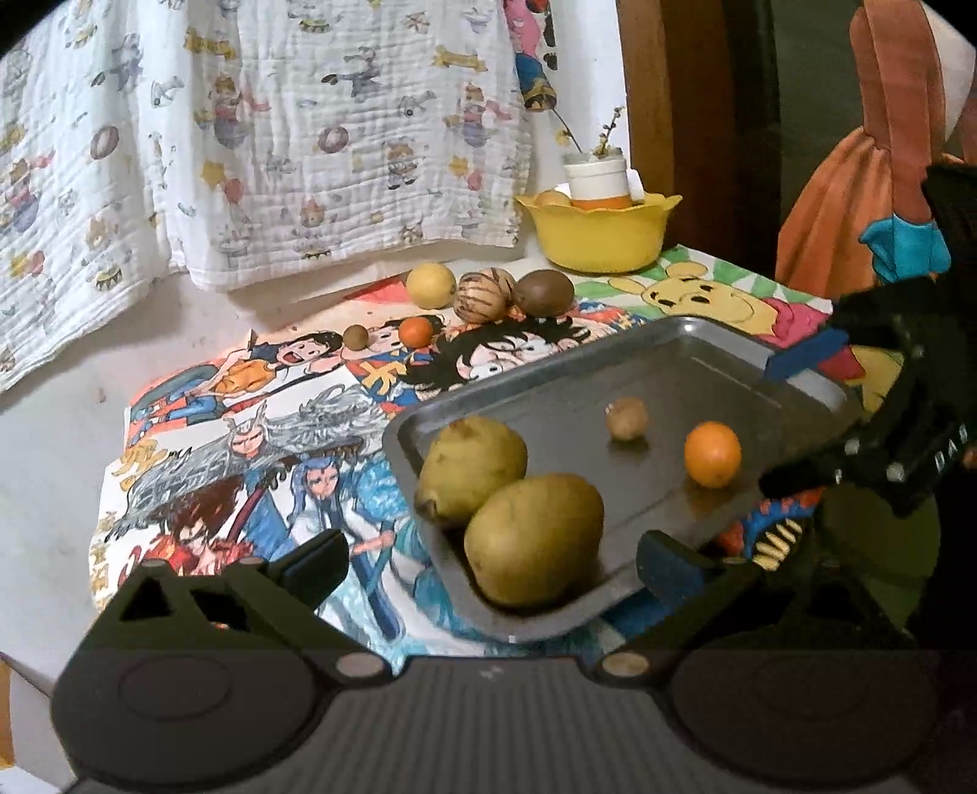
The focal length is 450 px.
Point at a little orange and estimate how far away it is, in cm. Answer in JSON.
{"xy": [415, 331], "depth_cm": 42.1}
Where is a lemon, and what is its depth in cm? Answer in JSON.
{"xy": [430, 285], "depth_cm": 49.1}
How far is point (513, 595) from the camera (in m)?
0.173
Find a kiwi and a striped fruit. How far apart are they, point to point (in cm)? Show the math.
Kiwi: at (543, 293), depth: about 44.2 cm
Striped fruit: at (485, 295), depth: about 43.9 cm
Offset across the image: about 5.8 cm
Depth offset = 44.2 - 43.9 = 0.3 cm
Distance = sqrt(offset across the image^2 + depth offset^2) = sqrt(5.8^2 + 0.3^2) = 5.8 cm
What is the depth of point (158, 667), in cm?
4.6
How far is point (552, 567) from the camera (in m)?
0.171
